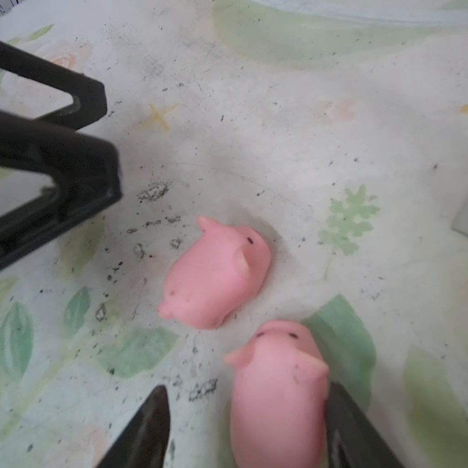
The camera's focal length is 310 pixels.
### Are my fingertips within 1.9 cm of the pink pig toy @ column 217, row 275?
No

